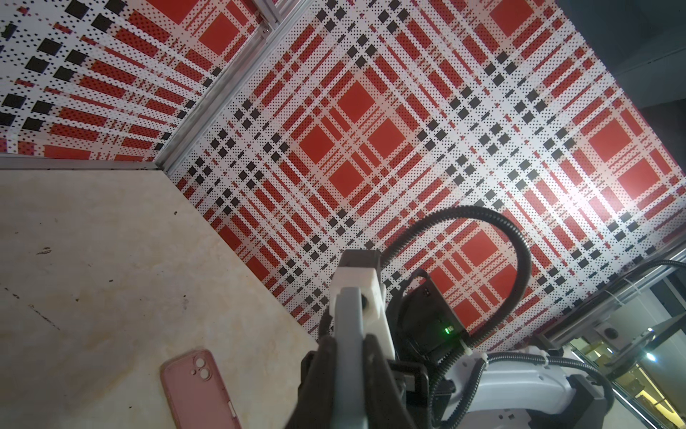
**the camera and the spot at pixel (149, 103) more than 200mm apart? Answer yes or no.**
Yes.

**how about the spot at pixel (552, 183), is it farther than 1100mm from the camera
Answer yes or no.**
No.

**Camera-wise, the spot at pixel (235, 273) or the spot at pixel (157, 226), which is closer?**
The spot at pixel (157, 226).

